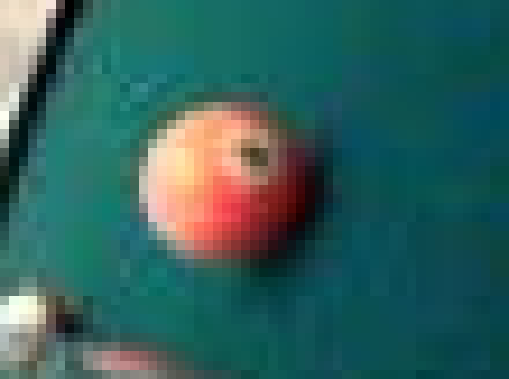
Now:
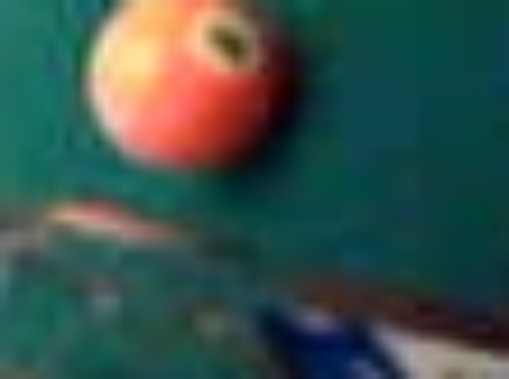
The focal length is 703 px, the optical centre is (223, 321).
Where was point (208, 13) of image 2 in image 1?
[239, 130]
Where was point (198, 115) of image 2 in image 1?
[227, 216]
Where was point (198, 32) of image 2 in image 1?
[229, 146]
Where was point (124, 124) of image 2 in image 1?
[167, 221]
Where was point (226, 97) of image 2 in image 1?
[251, 201]
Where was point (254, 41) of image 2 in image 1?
[276, 153]
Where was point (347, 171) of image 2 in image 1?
[355, 266]
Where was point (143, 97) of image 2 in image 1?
[183, 198]
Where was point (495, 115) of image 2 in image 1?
[473, 212]
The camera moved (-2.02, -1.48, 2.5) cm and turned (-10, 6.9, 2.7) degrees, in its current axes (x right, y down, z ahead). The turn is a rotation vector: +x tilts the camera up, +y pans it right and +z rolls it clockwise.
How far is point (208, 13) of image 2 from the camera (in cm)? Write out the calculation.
Same point in image 1: (239, 130)
Lens distortion: too large to triangulate
Depth ≈ 18.6 cm
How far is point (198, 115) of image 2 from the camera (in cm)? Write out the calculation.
Same point in image 1: (227, 216)
Lens distortion: too large to triangulate
Depth ≈ 19.2 cm
